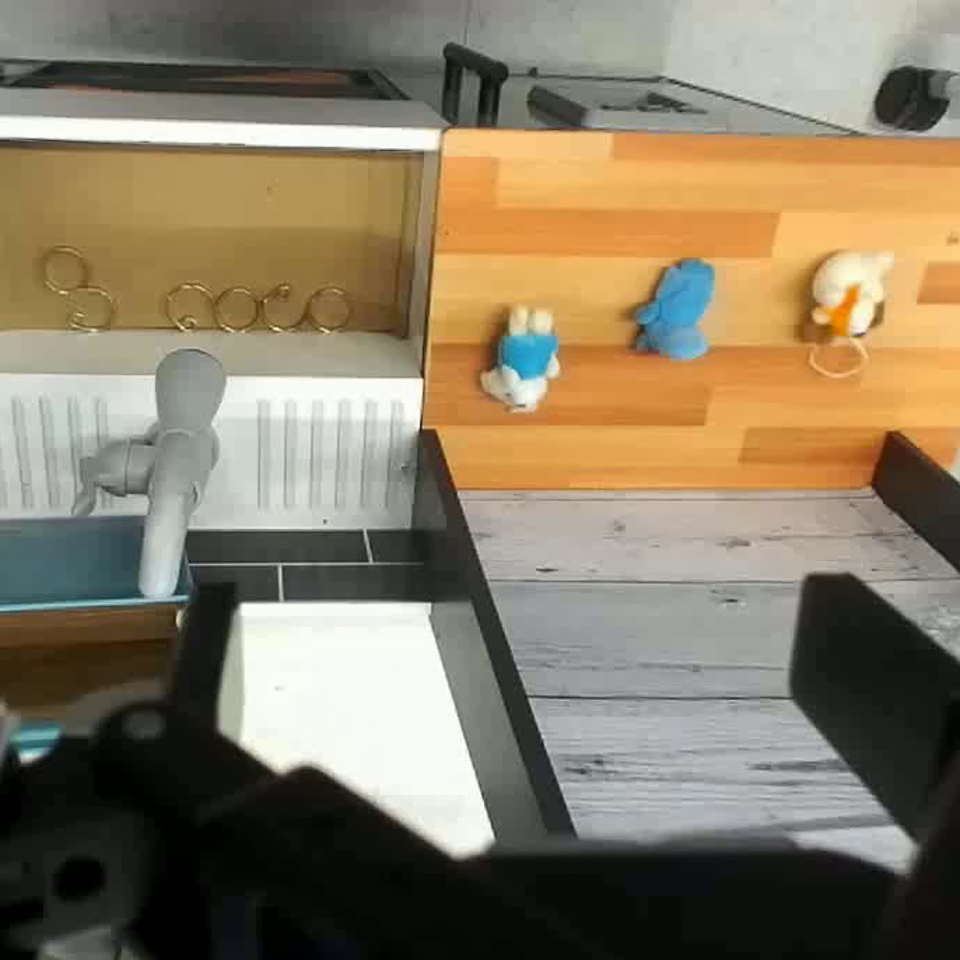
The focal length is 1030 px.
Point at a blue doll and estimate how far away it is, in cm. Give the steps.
Pixel: (675, 311)
Edge pixels: (668, 356), (679, 260)
Size in pixels = sqrt((679 - 668)^2 + (356 - 260)^2) = 97 px
Physical size: about 6.3 cm
Depth = focal length * physical size / size in pixels = 1030 * 6.3 / 97 = 66.9 cm
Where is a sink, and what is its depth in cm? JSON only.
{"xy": [189, 203], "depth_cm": 71.3}
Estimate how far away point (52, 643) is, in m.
0.69
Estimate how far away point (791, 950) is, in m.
0.08
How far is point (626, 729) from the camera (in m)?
0.56
